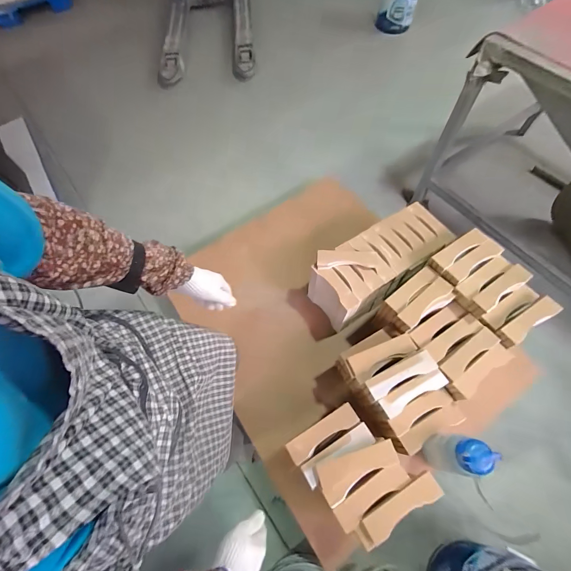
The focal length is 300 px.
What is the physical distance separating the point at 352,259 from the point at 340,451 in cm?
55.5

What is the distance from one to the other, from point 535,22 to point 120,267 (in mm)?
1543

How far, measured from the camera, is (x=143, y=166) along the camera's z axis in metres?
2.27

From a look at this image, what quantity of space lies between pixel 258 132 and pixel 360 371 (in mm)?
1999

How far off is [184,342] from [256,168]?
1.96 m

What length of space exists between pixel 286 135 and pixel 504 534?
2.36 metres

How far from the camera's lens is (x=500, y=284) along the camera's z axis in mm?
847

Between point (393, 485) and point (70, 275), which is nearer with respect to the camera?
point (70, 275)

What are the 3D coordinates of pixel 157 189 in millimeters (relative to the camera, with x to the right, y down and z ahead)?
(-976, -735, 2280)

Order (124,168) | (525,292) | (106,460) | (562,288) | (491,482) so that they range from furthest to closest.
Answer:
(124,168) → (562,288) → (491,482) → (525,292) → (106,460)

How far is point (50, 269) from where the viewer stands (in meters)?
0.37

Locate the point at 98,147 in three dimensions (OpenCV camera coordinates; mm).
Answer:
(-1389, -1028, 2217)

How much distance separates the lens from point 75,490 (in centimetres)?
21.8

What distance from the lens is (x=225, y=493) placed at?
1001mm

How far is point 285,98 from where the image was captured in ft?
7.09

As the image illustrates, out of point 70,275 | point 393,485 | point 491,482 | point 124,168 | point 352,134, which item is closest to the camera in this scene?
point 70,275

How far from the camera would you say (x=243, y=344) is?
1.16 metres

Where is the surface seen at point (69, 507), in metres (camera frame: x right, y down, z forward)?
(-0.151, 0.155, 0.209)

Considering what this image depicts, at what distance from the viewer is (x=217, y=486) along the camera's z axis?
1016mm

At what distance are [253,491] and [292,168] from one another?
6.575 ft

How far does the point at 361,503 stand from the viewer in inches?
27.19

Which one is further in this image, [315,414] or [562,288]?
[562,288]

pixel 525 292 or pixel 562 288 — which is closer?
pixel 525 292
